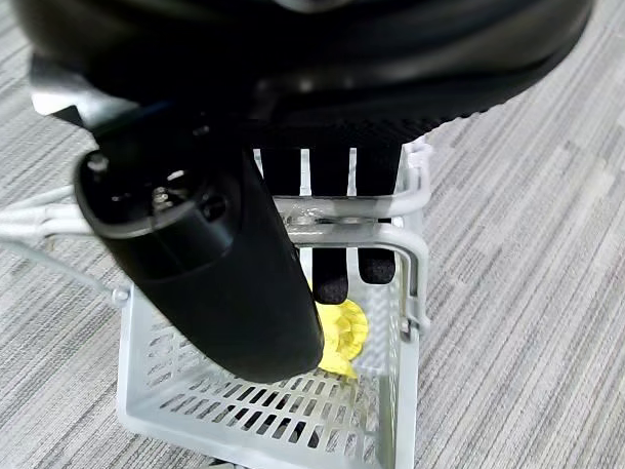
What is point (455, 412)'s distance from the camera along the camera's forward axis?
0.552m

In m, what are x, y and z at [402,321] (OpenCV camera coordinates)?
(0.056, 0.054, 0.193)

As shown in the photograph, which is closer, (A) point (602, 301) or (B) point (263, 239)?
(B) point (263, 239)

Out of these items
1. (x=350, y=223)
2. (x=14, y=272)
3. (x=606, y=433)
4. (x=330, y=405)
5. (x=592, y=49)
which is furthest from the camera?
(x=592, y=49)

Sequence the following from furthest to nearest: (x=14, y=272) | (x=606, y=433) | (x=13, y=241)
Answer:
(x=14, y=272)
(x=606, y=433)
(x=13, y=241)

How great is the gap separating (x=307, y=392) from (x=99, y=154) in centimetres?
36.1

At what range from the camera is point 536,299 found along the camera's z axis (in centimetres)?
63.1

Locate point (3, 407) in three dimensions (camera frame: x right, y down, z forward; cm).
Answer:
(-59.5, 33.4, 56.4)

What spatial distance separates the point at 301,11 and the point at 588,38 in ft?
4.422

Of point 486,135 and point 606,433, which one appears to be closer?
point 606,433

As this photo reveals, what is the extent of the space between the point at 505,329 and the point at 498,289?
80mm

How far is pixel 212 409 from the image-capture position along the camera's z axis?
0.301m

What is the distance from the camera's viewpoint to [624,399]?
55.4 cm

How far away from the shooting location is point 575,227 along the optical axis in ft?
2.276

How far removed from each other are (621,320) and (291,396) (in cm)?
68.7

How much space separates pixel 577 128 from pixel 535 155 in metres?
0.152

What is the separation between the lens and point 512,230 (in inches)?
27.29

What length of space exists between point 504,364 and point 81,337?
83.6 centimetres

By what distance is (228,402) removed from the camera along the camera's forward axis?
31.3 cm

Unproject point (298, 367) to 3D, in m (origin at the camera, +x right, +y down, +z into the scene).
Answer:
(-0.004, 0.042, 0.095)

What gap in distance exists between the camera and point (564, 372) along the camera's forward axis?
1.891 ft

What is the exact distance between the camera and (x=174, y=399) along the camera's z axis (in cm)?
30.5

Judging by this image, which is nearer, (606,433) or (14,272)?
(606,433)
